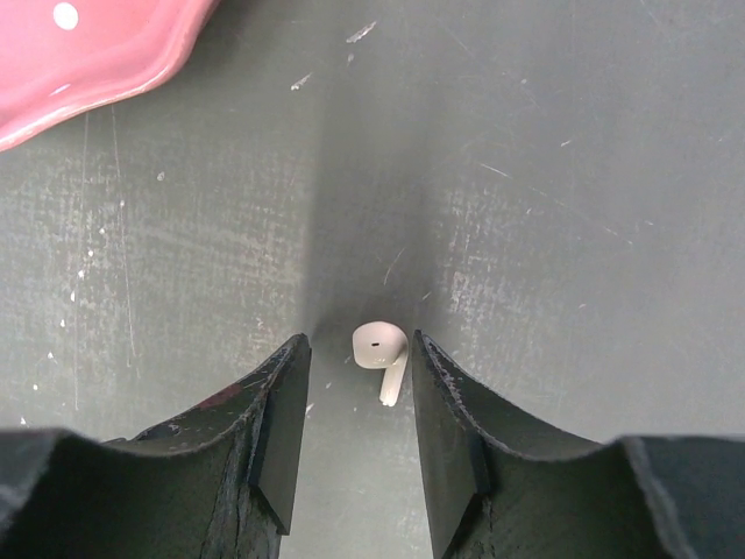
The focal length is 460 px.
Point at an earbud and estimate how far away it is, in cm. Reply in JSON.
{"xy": [378, 342], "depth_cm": 14.7}
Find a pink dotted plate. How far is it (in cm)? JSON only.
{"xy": [76, 57], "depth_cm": 12.5}
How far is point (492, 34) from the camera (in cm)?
13.2
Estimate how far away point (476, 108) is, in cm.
13.8
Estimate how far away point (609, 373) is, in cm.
16.1
